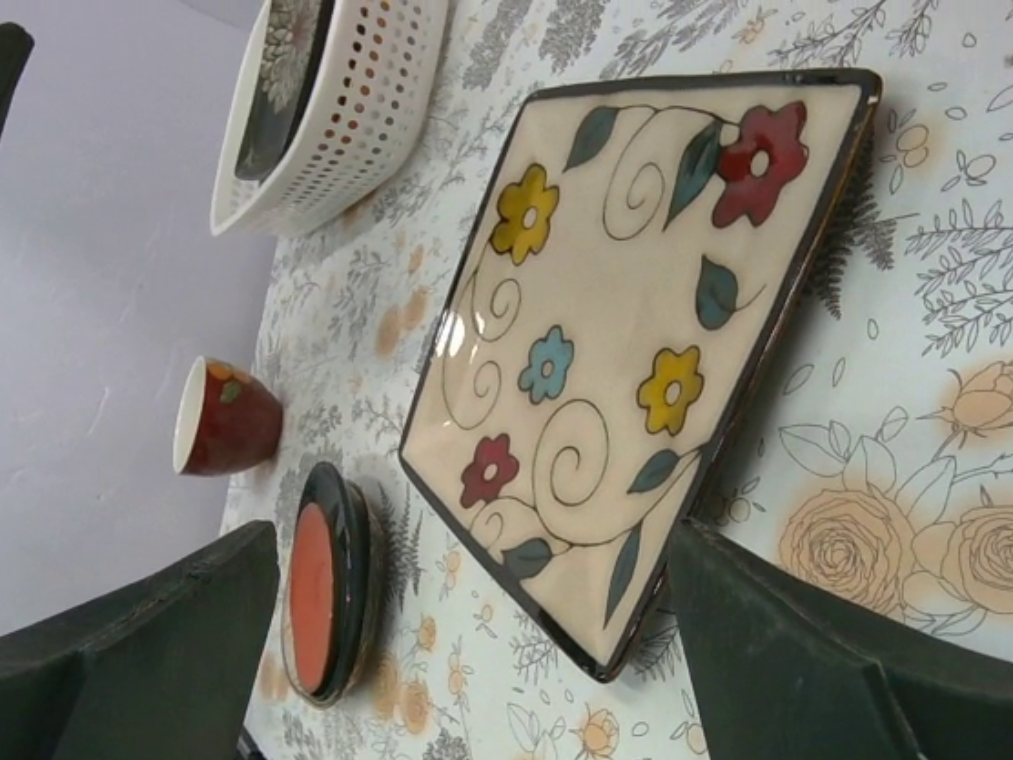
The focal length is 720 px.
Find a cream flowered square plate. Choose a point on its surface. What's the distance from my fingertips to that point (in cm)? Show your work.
Where the fingertips would meet: pixel (473, 537), depth ≈ 14.9 cm
Cream flowered square plate: pixel (654, 214), depth ≈ 28.0 cm
Forward = object depth − fingertip depth = 28.0 − 14.9 = 13.1 cm
Right of the fingertips ≈ 7.0 cm
Down from the fingertips ≈ -11.0 cm
Distance = √(forward² + right² + down²) = √(13.1² + 7.0² + (-11.0)²) = 18.5 cm
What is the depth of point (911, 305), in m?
0.199
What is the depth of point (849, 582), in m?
0.200
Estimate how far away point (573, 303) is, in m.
0.315
